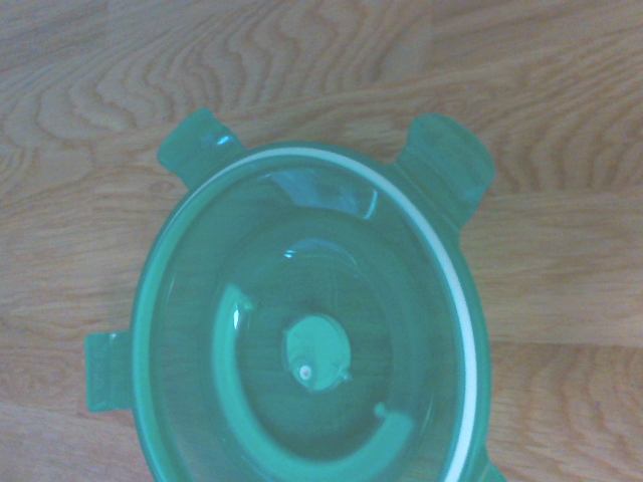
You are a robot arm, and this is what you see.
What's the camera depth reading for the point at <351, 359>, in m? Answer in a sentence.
That's 0.230 m.
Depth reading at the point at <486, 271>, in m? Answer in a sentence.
I'd estimate 0.219 m.
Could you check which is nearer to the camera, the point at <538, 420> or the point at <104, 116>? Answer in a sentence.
It looks like the point at <538, 420> is nearer.
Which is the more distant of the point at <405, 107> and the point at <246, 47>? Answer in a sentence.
It would be the point at <246, 47>.
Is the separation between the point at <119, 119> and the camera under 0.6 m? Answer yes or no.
yes
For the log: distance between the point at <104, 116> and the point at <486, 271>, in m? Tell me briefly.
0.231 m or so.
